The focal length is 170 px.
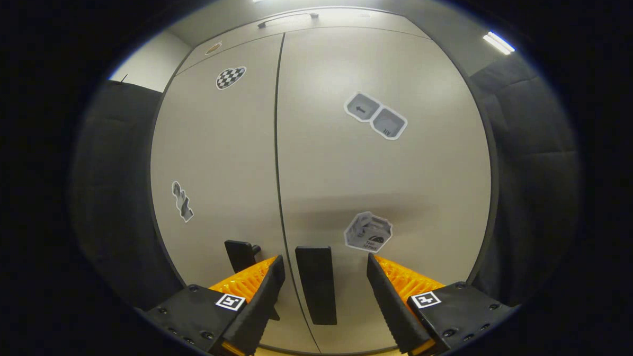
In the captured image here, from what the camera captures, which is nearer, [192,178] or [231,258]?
[231,258]

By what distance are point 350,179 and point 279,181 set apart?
6.5 cm

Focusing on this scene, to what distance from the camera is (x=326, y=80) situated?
0.493ft

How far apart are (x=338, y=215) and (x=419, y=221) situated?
8.1 centimetres

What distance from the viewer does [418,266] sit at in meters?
0.14

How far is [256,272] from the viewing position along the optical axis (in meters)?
0.11

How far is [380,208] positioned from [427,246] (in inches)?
2.92

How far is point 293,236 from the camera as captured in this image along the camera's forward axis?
0.510 feet

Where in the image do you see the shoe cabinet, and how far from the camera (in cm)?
(323,167), 15.1 cm

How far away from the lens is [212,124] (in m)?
0.17

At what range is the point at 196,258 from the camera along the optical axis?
6.92 inches

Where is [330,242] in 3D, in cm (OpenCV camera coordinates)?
(1.3, 6.9, 15.0)

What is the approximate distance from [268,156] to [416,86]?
0.18 meters

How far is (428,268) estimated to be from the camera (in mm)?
134

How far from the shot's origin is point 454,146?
0.425 feet

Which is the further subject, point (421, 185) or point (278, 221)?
point (278, 221)

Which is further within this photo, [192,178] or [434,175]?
[192,178]

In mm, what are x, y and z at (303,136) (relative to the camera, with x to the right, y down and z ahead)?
(-12, -43, 154)
